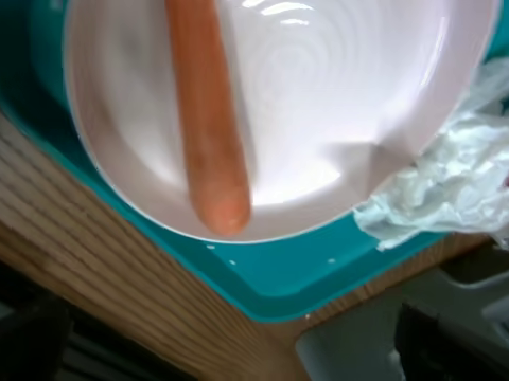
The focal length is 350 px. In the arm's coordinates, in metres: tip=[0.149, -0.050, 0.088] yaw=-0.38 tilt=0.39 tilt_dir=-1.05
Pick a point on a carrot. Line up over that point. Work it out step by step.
Carrot: pixel (212, 144)
Where the gripper would land: (170, 139)
Error right in the image ≈ 0.014 m
Error up in the image ≈ 0.011 m
Image right, in the arm's axes = (cos(yaw), sin(yaw)) = (cos(-0.38), sin(-0.38)) = (0.929, -0.371)
Image up, in the arm's axes = (-sin(yaw), cos(yaw)) = (0.371, 0.929)
Move = error right × image right + error up × image up = 0.014 × (0.929, -0.371) + 0.011 × (0.371, 0.929) = (0.017, 0.005) m
Target = tip + move = (0.149, -0.050) + (0.017, 0.005) = (0.166, -0.045) m
Length of the move = √(0.017² + 0.005²) = 0.018 m
Lined up already (within 0.02 m)? 0.018 < 0.02, so yes
